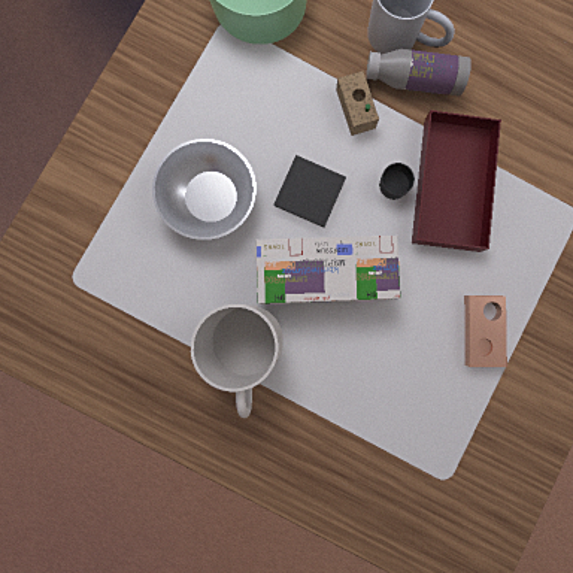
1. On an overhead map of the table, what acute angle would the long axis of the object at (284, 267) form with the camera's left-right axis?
2°
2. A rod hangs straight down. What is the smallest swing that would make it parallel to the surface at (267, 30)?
3°
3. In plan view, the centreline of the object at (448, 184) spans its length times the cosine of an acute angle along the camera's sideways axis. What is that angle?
83°
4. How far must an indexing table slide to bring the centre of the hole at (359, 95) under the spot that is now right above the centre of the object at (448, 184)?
164 mm
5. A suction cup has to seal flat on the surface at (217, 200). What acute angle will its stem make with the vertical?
0°
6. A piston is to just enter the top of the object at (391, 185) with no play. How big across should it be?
39 mm
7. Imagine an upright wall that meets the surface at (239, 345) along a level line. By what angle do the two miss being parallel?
90°
